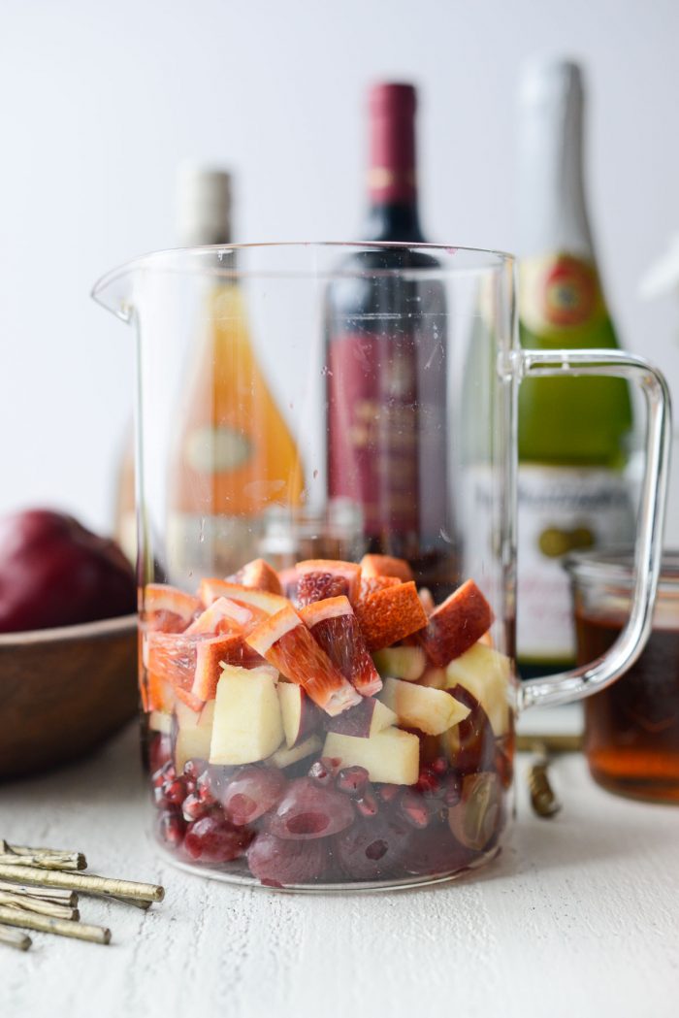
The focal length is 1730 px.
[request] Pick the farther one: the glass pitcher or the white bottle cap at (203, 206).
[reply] the white bottle cap
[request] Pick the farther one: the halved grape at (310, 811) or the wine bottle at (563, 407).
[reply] the wine bottle
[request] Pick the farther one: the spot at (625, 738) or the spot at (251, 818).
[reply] the spot at (625, 738)
